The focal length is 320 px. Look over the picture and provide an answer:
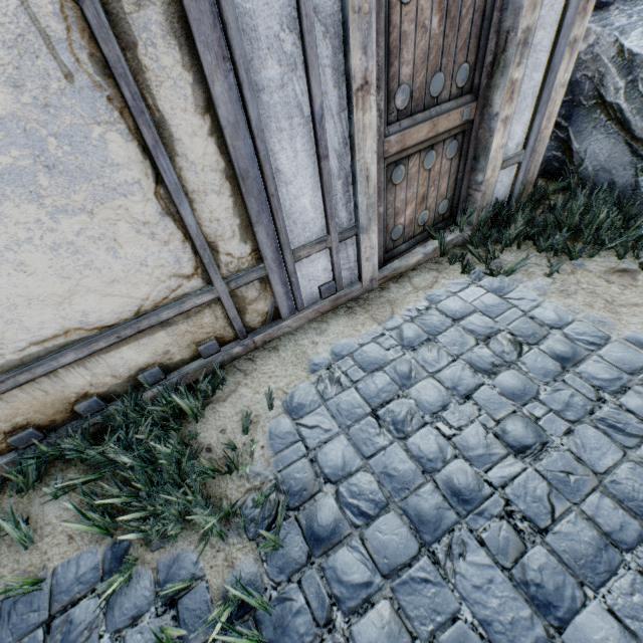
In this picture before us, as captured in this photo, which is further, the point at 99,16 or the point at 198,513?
the point at 198,513

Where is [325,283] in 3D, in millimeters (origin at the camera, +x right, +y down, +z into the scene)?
(30, -317, 2703)

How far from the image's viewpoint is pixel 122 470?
6.50 feet

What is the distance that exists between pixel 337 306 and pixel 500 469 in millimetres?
1685

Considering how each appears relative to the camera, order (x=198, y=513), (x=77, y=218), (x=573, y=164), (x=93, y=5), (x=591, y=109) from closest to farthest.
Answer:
(x=93, y=5)
(x=77, y=218)
(x=198, y=513)
(x=591, y=109)
(x=573, y=164)

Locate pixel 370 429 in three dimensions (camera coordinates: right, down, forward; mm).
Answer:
(314, 695, 2070)

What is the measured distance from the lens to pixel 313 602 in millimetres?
1520

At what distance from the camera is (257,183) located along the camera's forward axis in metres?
1.91

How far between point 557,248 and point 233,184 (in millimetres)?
2884

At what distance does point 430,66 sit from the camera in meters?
2.16

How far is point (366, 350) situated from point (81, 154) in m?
2.04

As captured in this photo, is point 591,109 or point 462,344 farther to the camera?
point 591,109

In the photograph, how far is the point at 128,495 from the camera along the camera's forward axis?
1893mm

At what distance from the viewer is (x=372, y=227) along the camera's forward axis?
99.8 inches

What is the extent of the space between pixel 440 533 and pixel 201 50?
2573 millimetres

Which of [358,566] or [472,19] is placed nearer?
[358,566]

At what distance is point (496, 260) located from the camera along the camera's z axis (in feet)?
10.0

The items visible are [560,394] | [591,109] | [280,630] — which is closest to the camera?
[280,630]

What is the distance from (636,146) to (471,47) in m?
2.10

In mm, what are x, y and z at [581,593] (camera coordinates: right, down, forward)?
(1149, 1202, 1422)

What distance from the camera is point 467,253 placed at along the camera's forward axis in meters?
3.19

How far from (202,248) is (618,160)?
160 inches

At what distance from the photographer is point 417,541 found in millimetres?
1631
